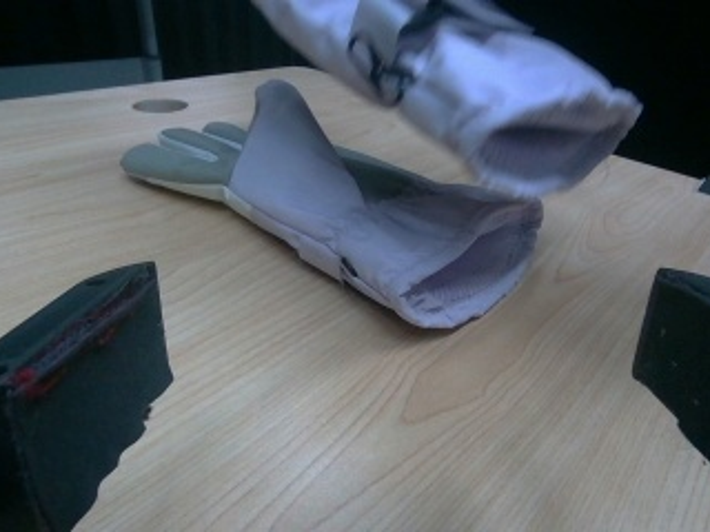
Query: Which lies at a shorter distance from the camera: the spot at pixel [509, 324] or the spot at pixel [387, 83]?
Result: the spot at pixel [387, 83]
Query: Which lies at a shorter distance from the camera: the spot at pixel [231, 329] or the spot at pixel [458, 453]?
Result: the spot at pixel [458, 453]
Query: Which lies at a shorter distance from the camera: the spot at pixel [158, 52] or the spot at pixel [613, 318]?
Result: the spot at pixel [613, 318]
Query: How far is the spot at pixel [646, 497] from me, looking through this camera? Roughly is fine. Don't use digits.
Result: one hundred forty-five millimetres
